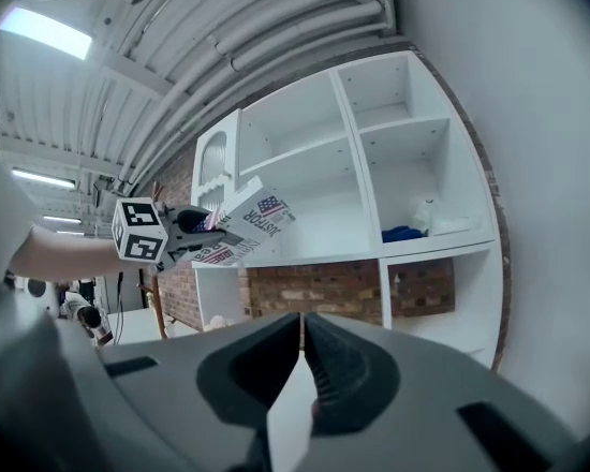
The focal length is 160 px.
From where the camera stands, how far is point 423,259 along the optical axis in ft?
0.962

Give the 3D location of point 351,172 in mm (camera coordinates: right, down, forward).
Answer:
(214, -244, 572)

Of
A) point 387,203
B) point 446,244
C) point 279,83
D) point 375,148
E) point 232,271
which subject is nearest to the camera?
point 446,244

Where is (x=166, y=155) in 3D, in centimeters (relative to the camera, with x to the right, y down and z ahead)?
(-160.8, -99.5, 160.0)

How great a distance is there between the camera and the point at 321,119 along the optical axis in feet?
2.120

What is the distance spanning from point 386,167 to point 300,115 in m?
0.433

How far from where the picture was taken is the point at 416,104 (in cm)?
39.2

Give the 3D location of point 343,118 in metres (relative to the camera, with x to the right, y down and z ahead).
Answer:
(0.134, -0.329, 0.382)

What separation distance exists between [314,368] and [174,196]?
1848mm

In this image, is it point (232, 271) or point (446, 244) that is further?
point (232, 271)

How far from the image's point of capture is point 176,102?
95.1 cm

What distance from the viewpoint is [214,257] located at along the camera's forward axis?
0.386 metres

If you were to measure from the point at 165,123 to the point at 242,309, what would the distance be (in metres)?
1.732

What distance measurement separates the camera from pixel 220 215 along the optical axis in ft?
0.974

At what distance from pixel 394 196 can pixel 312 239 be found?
35.3cm

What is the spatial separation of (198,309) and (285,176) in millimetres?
1196

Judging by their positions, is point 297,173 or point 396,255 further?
point 297,173

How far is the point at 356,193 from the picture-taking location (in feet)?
1.903

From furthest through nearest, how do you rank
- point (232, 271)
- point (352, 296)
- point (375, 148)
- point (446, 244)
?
point (232, 271)
point (352, 296)
point (375, 148)
point (446, 244)

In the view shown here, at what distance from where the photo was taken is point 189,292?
118.3cm

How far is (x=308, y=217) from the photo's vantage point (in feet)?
2.185

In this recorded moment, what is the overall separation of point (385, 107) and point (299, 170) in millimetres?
496
